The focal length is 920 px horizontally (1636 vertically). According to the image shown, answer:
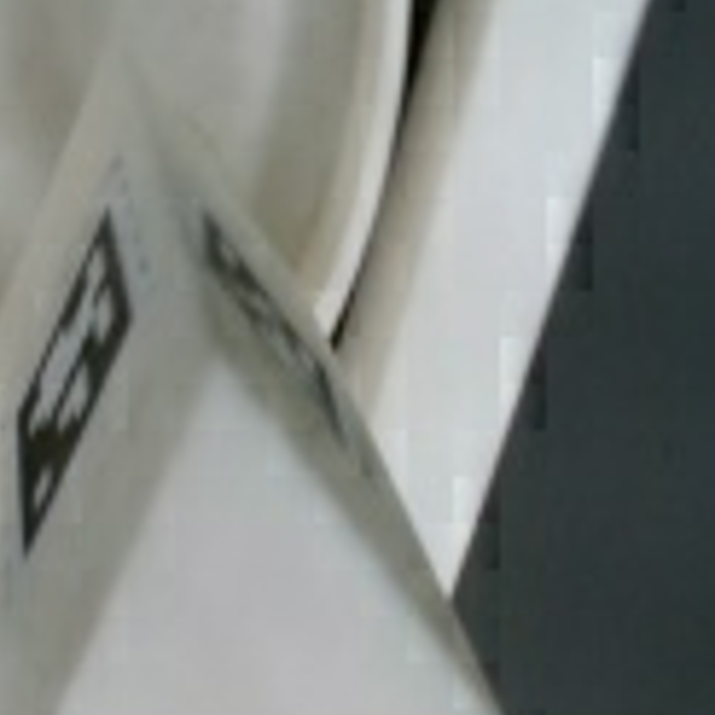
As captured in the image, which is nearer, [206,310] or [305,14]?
[206,310]

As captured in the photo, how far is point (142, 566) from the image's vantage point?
0.249ft

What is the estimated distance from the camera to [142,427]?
82 millimetres

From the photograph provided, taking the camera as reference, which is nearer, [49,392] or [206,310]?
[206,310]

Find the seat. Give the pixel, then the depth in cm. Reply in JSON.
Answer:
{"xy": [26, 72], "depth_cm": 14.8}

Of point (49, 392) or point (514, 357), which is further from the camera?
point (514, 357)

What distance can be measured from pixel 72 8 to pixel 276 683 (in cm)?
9.3

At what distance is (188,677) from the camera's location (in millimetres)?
78

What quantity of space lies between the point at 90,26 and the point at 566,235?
7.9 cm

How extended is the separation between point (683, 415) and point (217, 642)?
13.2cm

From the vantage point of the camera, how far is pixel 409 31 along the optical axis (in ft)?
0.525

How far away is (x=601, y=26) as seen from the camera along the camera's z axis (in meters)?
0.141

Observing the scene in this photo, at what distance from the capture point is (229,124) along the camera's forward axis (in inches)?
6.10

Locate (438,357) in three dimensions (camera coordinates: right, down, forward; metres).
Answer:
(0.013, 0.000, 0.145)

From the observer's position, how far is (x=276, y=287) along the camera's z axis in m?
0.115

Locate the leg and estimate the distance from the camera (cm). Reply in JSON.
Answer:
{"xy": [229, 653], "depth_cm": 7.8}

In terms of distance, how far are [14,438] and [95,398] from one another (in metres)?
0.022

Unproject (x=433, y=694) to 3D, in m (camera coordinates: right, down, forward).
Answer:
(0.007, 0.017, 0.082)

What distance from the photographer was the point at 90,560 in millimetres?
82
